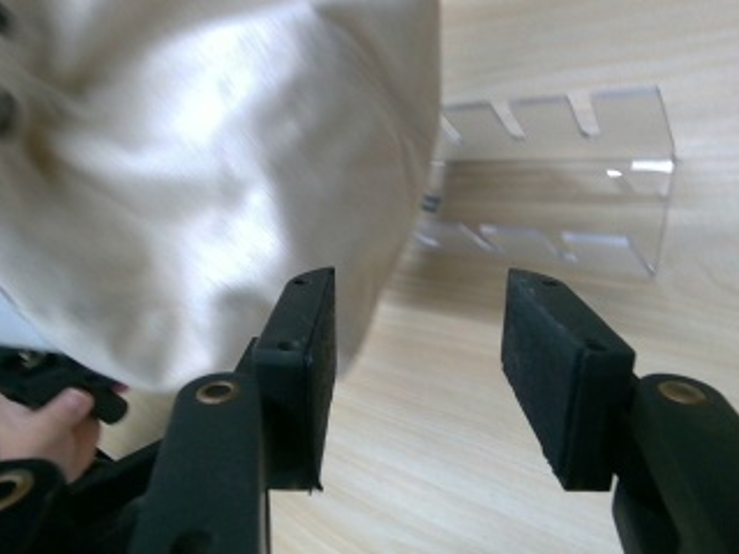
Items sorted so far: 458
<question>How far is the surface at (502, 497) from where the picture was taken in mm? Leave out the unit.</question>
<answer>268</answer>
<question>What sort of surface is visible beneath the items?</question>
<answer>It is a pale surface with a wood-grain look.</answer>
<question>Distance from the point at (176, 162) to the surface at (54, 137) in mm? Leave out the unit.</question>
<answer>39</answer>
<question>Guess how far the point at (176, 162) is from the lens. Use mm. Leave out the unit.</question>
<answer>162</answer>
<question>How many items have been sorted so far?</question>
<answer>So far, 458 items have been sorted.</answer>
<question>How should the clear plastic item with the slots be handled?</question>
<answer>Grip it gently by an edge, as thin clear plastic can crack or scratch.</answer>
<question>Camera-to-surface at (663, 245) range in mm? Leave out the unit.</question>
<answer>246</answer>
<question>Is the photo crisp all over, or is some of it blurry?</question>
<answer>Some of it is blurry</answer>
